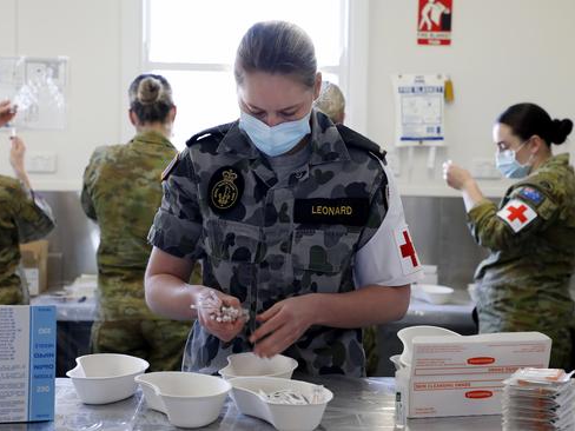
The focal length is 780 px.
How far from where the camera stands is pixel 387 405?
1.59 meters

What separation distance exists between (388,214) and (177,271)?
505 millimetres

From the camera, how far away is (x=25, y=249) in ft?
11.8

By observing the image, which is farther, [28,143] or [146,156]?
[28,143]

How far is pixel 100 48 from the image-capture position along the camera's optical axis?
152 inches

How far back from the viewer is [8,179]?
272 centimetres

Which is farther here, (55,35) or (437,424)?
(55,35)

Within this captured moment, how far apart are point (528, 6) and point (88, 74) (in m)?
2.24

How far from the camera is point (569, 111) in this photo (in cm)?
403

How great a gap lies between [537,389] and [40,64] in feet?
10.3

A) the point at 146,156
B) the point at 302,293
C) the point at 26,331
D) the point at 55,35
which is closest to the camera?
the point at 26,331

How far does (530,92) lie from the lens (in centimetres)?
402

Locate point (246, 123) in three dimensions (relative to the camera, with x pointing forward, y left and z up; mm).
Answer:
(1736, 90, 206)

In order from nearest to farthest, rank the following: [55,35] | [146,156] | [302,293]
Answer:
[302,293]
[146,156]
[55,35]

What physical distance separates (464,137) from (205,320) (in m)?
2.72

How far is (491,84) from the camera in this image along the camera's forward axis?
158 inches

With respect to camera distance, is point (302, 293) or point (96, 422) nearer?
point (96, 422)

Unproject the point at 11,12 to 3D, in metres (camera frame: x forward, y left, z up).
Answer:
(3.80, 1.36, 1.00)

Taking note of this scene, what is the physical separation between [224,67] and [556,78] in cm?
169

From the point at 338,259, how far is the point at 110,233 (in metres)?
1.42

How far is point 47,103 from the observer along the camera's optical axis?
386cm

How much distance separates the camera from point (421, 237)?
3986 mm

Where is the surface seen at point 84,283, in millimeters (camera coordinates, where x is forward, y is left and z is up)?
(3613, 947, -316)
